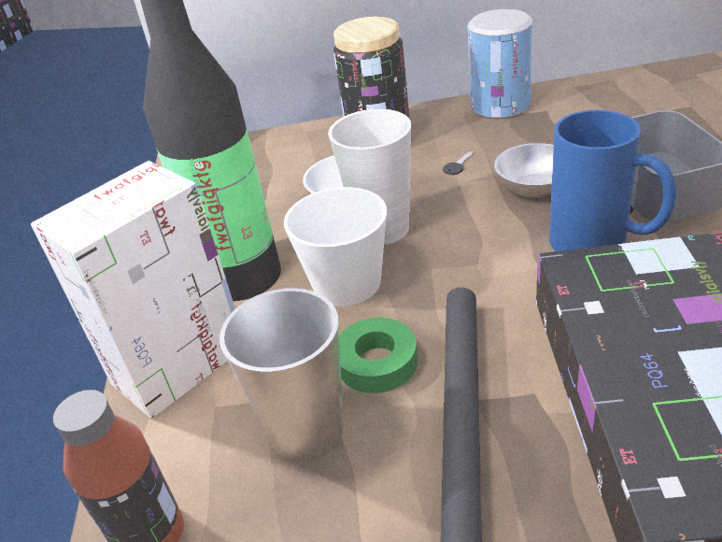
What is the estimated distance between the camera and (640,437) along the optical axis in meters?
0.425

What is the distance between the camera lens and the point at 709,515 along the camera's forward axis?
0.381 meters

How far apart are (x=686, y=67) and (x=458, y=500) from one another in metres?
0.715

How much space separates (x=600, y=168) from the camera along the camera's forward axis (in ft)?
1.899

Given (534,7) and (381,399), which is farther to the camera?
(534,7)

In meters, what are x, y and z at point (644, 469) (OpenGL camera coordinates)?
(0.162, -0.113, -0.408)

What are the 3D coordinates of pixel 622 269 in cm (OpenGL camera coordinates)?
(19.9, 0.1, -54.4)

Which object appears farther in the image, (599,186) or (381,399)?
(599,186)

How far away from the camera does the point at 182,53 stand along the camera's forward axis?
0.534m

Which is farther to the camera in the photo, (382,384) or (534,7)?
(534,7)

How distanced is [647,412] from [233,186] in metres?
0.357

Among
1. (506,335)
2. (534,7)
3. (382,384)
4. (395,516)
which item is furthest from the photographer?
(534,7)

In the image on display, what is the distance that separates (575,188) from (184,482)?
38.7cm

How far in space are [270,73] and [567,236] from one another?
1.943ft

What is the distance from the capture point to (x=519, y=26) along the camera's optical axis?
803 mm

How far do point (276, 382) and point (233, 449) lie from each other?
11.2 centimetres

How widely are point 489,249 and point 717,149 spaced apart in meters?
0.237

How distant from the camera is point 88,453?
0.402 m

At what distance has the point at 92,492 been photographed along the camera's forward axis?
16.17 inches

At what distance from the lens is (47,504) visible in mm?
1642

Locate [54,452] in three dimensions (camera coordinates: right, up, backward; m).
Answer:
(-0.757, -0.449, -1.760)

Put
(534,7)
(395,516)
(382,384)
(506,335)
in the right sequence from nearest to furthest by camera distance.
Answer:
(395,516), (382,384), (506,335), (534,7)

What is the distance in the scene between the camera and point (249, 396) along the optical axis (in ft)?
1.539
